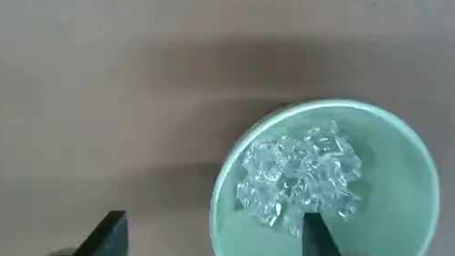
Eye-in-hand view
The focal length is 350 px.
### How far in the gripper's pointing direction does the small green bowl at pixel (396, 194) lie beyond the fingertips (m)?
Roughly 0.048 meters

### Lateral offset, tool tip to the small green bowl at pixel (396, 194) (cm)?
Right: 10.2 centimeters

